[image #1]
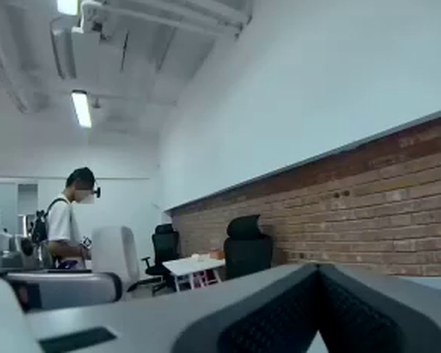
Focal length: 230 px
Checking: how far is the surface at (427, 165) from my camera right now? approximately 0.66 m
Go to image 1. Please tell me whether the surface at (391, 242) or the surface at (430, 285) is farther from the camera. the surface at (391, 242)
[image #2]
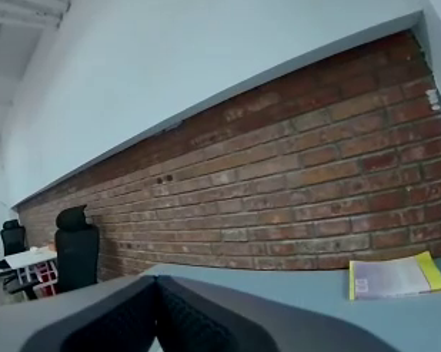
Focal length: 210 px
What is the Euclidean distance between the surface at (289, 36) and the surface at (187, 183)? approximately 0.68 m
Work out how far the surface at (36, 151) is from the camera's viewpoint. approximately 1.70 m
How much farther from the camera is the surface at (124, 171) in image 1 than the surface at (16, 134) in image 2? 2.85 m
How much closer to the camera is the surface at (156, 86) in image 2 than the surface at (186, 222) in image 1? 3.11 m
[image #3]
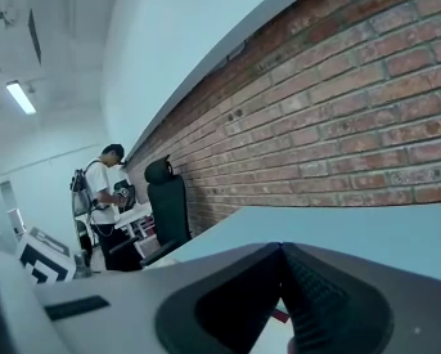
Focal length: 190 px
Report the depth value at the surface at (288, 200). approximately 0.75 m
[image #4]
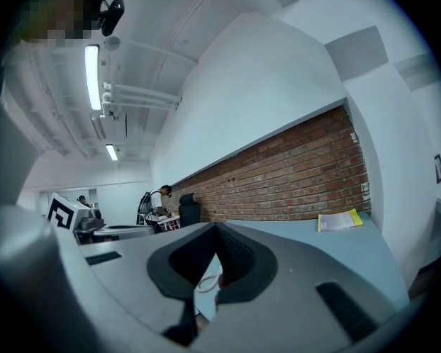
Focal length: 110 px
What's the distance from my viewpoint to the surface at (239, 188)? approximately 1.07 m
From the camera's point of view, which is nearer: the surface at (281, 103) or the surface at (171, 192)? the surface at (281, 103)
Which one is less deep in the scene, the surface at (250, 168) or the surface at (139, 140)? the surface at (250, 168)
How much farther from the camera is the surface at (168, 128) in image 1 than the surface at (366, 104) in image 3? 4.14 m
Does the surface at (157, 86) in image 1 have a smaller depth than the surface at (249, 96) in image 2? no
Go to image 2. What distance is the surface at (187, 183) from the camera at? approximately 0.96 m
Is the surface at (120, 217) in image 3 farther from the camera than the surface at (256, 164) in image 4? yes
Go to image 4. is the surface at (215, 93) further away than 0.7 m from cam yes
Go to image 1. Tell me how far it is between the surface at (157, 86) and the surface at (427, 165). approximately 3.67 m
